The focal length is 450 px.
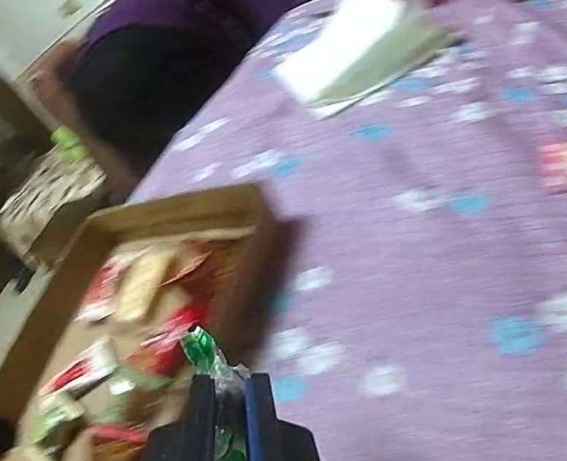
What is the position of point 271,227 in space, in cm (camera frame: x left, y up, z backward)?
(0.9, 0.2, -31.6)

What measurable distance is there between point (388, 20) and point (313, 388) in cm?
34.5

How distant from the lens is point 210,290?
28.4 centimetres

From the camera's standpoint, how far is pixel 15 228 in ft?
7.287

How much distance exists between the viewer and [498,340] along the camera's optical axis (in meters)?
0.196

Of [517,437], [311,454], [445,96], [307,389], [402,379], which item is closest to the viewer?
[311,454]

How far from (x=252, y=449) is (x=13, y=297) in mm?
3016

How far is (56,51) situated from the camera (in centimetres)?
122.4

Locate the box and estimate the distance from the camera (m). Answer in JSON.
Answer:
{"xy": [263, 237], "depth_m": 0.304}

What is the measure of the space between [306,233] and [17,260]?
303.2 cm

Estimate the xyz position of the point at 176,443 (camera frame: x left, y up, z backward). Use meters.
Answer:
(0.022, -0.045, -0.086)

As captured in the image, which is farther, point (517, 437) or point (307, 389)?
point (307, 389)

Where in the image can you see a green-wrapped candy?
(225, 453)

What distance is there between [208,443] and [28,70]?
3.466m

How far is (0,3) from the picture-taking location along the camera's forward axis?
228.4 centimetres

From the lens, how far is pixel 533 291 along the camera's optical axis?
8.01 inches

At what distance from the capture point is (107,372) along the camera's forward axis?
0.294 meters

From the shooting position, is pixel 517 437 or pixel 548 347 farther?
pixel 548 347

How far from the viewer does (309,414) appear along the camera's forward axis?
218 mm
